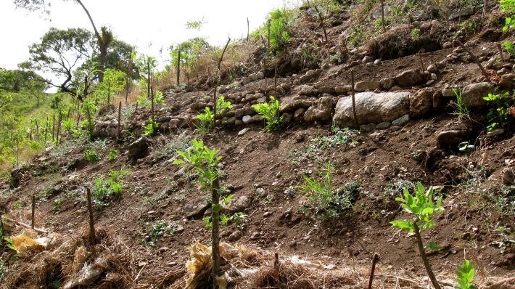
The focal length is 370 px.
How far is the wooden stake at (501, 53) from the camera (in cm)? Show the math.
Opposite edges: (498, 43), (502, 60)
Physical span ≈ 17.4 cm
Span in pixels = √((502 − 498)² + (60 − 43)²) = 17 px
Distance from the camera = focal length × physical span ÷ span in pixels = 370 × 17.4 ÷ 17 = 378.7 cm
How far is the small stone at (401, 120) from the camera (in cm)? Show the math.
Opposite edges: (392, 125), (409, 116)
Physical span ≈ 19.5 cm
Span in pixels = √((409 − 392)² + (125 − 116)²) = 19 px
Distance from the camera = focal length × physical span ÷ span in pixels = 370 × 19.5 ÷ 19 = 379.7 cm
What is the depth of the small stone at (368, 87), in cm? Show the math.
Opposite edges: (354, 87), (379, 84)
Physical span ≈ 30.3 cm
Span in pixels = √((379 − 354)² + (87 − 84)²) = 25 px
Distance from the camera = focal length × physical span ÷ span in pixels = 370 × 30.3 ÷ 25 = 448.4 cm
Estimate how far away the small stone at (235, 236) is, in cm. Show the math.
Opposite edges: (228, 241), (241, 231)
Physical span ≈ 13.6 cm
Span in pixels = √((241 − 228)² + (241 − 231)²) = 16 px
Distance from the camera = focal length × physical span ÷ span in pixels = 370 × 13.6 ÷ 16 = 314.5 cm
